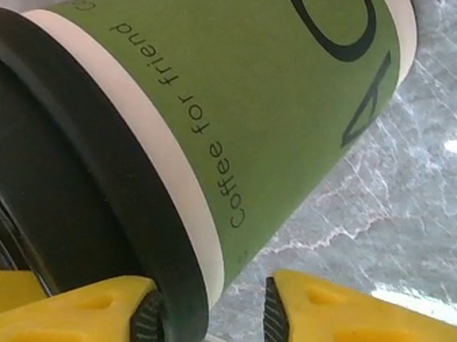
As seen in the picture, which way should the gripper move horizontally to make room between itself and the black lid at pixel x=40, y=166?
right
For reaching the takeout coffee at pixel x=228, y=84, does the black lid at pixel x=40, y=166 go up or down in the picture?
up
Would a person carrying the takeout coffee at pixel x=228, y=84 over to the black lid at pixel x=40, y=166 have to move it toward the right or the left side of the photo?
left
